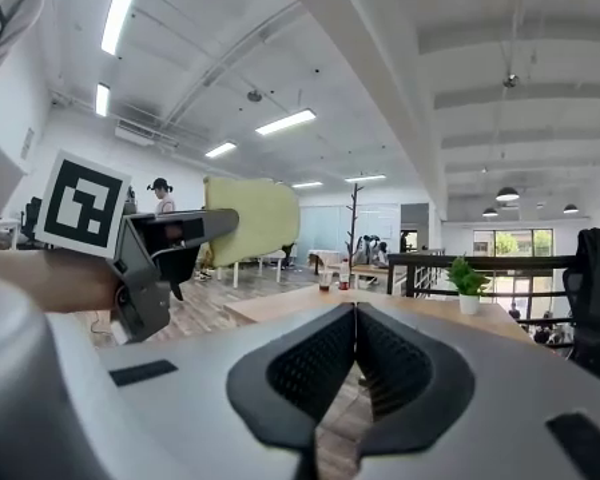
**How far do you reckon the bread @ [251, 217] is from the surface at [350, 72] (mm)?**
They're about 3485 mm apart.

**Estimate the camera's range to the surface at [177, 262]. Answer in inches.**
About 8.5 in from the camera.

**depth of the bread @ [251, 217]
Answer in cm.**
The depth is 26.0 cm.

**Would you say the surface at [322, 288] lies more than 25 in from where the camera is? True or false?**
True.

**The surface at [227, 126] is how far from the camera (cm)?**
Roughly 479.3 cm from the viewpoint.

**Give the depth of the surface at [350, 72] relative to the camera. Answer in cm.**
Estimated at 246.4 cm.

